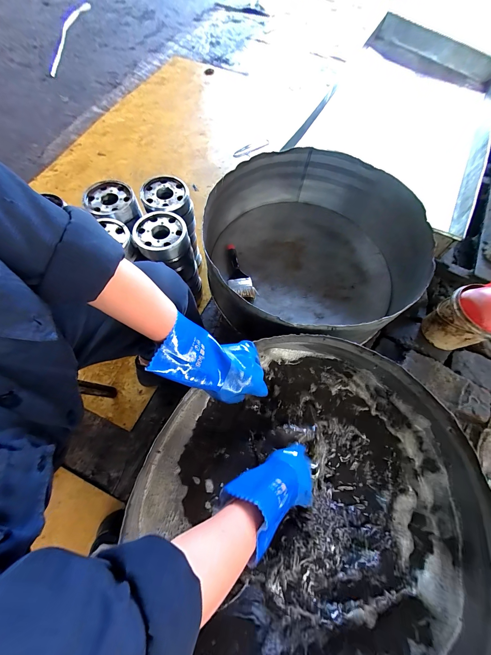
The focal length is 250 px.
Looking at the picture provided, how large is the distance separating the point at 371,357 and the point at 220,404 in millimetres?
324

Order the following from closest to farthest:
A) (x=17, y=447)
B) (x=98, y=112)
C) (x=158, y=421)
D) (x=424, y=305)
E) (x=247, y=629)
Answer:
(x=17, y=447) → (x=247, y=629) → (x=158, y=421) → (x=424, y=305) → (x=98, y=112)

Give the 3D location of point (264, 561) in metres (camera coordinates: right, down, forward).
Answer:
(0.031, 0.387, 0.408)

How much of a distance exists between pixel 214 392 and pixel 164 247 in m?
0.377

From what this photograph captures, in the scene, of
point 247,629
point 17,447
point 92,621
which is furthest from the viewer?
point 247,629

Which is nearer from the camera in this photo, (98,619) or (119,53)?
(98,619)

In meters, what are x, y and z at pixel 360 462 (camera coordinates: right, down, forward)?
(0.226, 0.263, 0.483)

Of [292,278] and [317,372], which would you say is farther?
[292,278]

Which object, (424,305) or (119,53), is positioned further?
(119,53)

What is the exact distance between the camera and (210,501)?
43.4 cm

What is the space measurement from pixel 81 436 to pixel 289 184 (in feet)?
3.337

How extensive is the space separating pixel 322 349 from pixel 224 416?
0.260 m

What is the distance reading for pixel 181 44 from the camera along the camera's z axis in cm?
141.1

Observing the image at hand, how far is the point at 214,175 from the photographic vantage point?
3.795 ft

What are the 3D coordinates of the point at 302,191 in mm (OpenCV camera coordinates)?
(194, -463, 838)

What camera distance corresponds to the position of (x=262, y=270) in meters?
0.773

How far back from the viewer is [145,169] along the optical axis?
3.697 feet

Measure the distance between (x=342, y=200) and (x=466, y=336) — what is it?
21.97 inches

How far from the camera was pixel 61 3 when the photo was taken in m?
1.528

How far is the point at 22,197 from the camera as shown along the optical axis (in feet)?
0.678

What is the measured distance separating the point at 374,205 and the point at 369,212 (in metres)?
0.027

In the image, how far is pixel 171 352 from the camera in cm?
34.8

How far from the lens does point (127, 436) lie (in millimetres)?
737
